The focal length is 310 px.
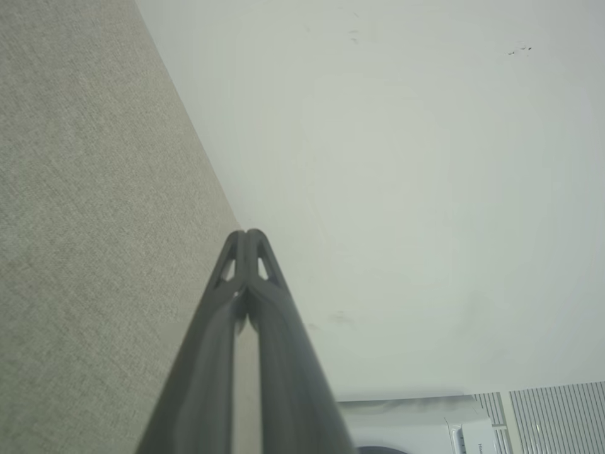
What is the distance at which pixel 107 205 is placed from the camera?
19.7 centimetres

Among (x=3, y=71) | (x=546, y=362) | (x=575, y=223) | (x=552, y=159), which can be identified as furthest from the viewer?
(x=546, y=362)

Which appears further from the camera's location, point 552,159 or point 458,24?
point 552,159

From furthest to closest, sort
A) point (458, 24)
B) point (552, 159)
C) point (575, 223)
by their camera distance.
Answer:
point (575, 223)
point (552, 159)
point (458, 24)

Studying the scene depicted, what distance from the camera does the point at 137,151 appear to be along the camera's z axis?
24.3 cm

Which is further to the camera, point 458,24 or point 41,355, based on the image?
point 458,24

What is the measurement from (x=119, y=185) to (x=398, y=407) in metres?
1.312

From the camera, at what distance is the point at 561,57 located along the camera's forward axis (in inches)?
22.17

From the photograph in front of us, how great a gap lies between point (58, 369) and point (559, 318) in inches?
46.04

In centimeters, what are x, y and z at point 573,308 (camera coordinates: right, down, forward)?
(74.0, 22.2, 92.1)

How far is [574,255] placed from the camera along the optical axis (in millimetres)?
844

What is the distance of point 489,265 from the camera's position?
850 mm

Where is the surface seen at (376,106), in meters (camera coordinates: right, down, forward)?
(0.137, -0.226, 0.589)

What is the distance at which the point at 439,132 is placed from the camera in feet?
2.063

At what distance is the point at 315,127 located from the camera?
0.604m

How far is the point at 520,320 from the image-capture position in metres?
0.954

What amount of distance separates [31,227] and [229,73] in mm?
481

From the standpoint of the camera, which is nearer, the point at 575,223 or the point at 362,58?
the point at 362,58

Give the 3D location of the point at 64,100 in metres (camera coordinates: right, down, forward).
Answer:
(-0.152, -0.081, 0.175)

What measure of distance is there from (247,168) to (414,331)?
732 millimetres

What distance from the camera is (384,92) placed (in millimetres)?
575

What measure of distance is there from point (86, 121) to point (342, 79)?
0.467 metres

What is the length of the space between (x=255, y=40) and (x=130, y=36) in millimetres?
281
